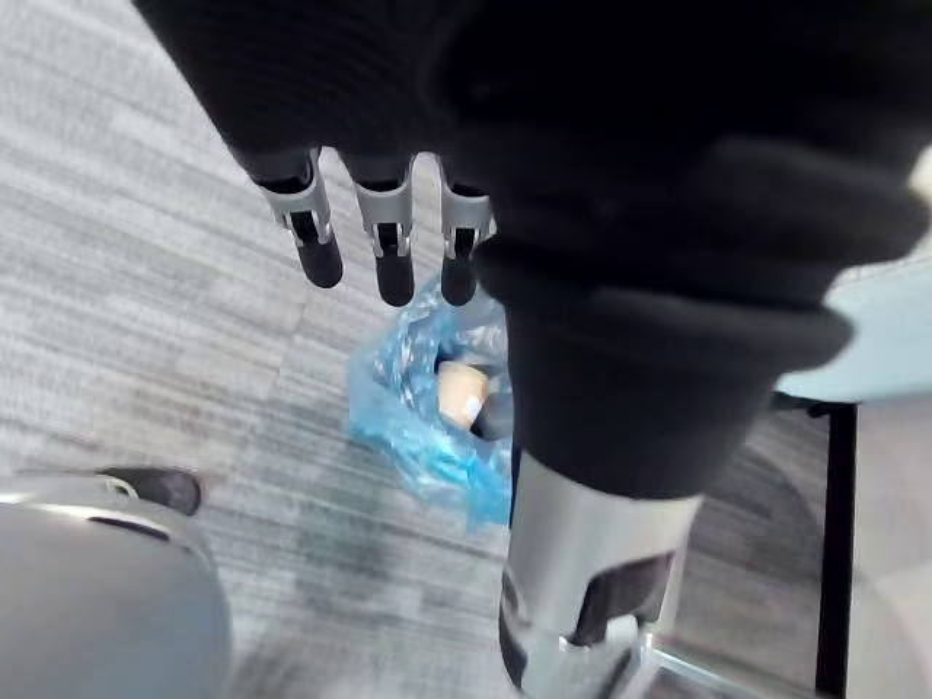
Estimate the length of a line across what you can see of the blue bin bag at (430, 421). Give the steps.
Physical size ~ 18.8 cm
Edges: (430, 283), (430, 503)
Apparent size = 503 - 283 = 220 px
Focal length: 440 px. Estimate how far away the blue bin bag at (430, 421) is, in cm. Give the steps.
Distance = focal length * physical size / apparent size = 440 * 18.8 / 220 = 37.6 cm
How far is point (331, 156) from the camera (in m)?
0.635
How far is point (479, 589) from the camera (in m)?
0.616
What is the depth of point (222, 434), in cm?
52.1
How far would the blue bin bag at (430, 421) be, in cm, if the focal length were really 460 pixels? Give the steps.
Distance = focal length * physical size / apparent size = 460 * 18.8 / 220 = 39.3 cm
